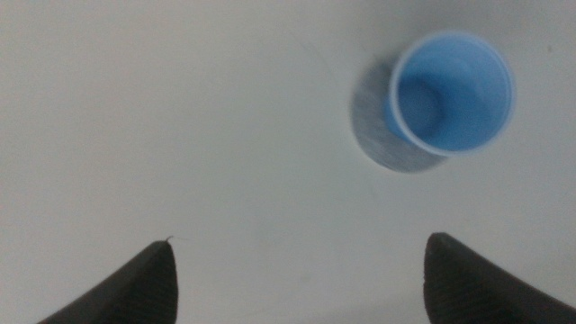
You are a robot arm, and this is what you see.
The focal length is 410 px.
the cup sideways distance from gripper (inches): 4.4 right
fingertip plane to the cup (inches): 7.4
